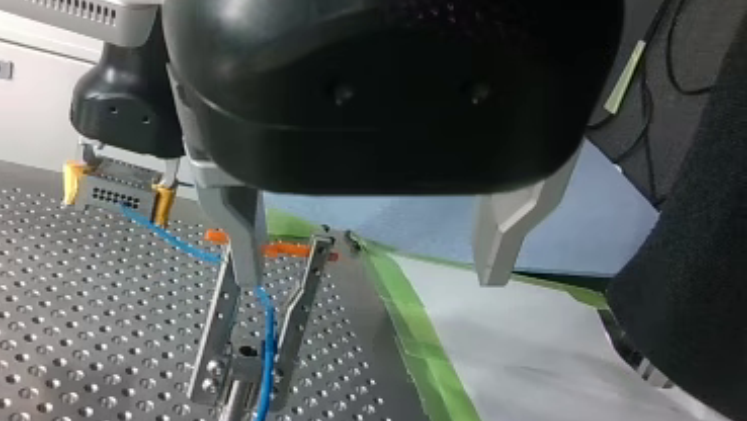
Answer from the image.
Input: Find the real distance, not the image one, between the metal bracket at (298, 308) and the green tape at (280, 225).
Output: approx. 44.5 cm
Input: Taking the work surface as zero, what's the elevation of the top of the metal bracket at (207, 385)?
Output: approx. 15.0 cm
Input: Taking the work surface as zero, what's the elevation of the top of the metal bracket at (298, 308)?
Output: approx. 16.7 cm
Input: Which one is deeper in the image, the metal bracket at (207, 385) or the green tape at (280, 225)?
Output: the green tape
